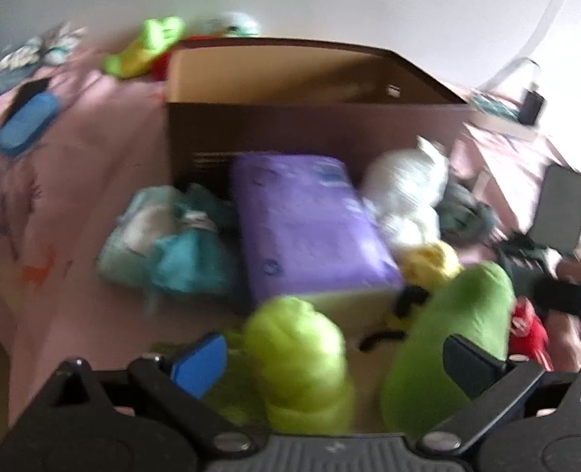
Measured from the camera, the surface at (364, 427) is 20 cm away.
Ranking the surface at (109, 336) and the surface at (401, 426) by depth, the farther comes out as the surface at (109, 336).
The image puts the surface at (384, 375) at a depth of 22 cm.
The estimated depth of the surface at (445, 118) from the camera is 30 cm.
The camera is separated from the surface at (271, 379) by 18 cm.
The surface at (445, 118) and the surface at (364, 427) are 27 cm apart.
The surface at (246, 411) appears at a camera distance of 18 cm.
